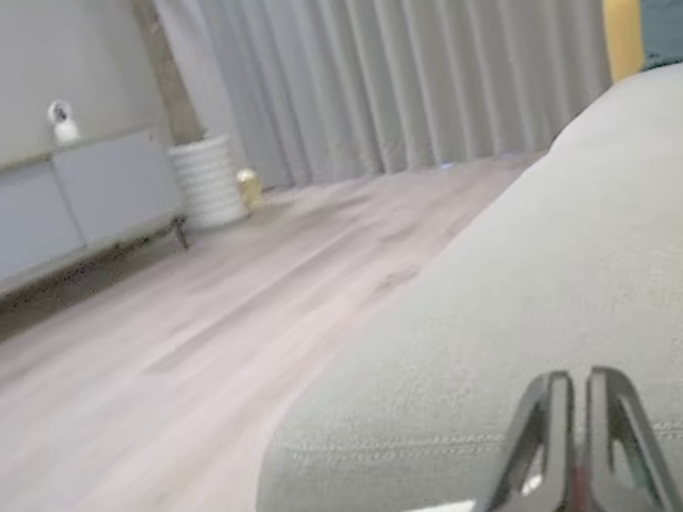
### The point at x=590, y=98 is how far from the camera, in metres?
Roughly 3.5 meters from the viewpoint.

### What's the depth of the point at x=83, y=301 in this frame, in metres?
About 2.9 meters.

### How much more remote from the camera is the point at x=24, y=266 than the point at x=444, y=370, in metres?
Close to 2.2 meters.

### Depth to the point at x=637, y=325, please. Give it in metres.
Maybe 0.5 meters.

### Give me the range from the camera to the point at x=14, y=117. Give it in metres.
Around 3.2 meters.

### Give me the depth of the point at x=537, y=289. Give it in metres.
About 0.7 meters from the camera.

